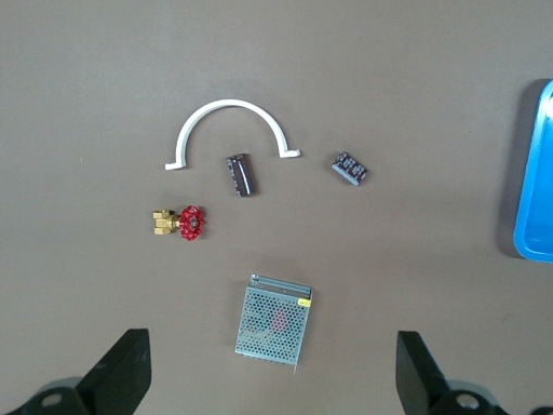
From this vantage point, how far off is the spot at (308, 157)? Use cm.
~62.7 cm.
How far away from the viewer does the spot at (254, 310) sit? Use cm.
~65.2 cm.
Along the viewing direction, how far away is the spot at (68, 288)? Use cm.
~70.8 cm.
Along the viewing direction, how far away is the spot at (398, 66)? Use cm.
~58.9 cm.
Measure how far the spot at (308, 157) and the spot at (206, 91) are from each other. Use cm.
~18.0 cm.
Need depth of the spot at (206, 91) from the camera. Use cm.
~62.6 cm.
